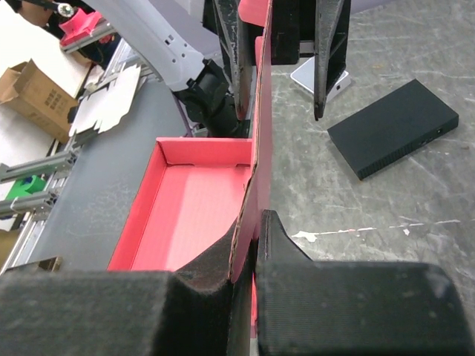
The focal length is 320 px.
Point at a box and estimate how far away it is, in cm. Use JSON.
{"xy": [26, 92], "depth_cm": 227.7}
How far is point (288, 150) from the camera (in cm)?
56.1
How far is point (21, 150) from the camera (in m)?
2.449
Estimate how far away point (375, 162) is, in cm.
45.2
